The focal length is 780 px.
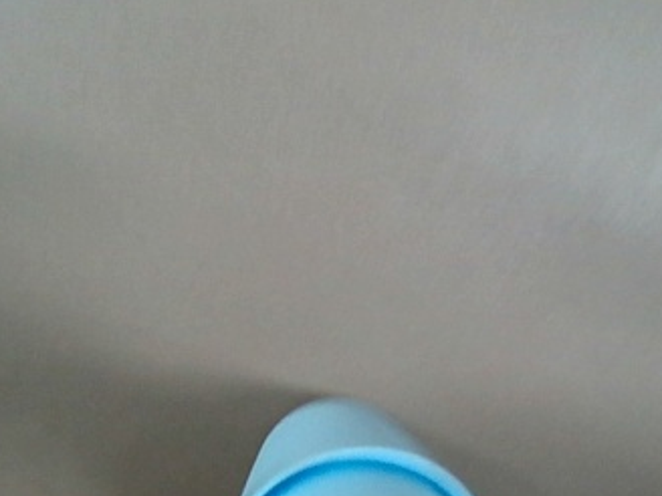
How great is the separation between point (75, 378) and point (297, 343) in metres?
0.077

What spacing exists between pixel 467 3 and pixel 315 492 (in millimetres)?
169

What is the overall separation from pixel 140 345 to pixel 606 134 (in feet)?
0.590

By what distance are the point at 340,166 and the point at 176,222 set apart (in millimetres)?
58

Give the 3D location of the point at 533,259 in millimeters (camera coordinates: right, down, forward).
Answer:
(74, 4, 280)

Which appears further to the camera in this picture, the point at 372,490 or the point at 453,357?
the point at 453,357

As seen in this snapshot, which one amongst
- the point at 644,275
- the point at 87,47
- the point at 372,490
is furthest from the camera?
the point at 644,275

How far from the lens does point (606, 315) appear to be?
0.284m

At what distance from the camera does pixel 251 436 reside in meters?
0.280

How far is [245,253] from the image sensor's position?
0.273 m

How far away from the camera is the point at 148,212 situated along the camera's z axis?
269mm

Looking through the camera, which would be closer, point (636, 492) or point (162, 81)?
point (162, 81)

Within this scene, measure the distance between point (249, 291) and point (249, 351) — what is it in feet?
0.071

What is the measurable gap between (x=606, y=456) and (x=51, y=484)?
0.678 ft

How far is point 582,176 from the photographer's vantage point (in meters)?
0.278

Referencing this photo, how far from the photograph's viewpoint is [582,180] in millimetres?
278

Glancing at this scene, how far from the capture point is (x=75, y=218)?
0.268m

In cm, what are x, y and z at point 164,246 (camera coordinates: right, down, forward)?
(-5.6, 0.0, 27.1)

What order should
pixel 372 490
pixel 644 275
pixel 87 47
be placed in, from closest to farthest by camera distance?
pixel 372 490 → pixel 87 47 → pixel 644 275

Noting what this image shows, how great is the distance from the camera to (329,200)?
0.895 feet

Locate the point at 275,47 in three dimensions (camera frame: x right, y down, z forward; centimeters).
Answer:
(-1.8, -6.5, 26.7)

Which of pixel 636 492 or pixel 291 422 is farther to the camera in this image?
pixel 636 492

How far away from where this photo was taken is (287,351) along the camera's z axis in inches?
10.92
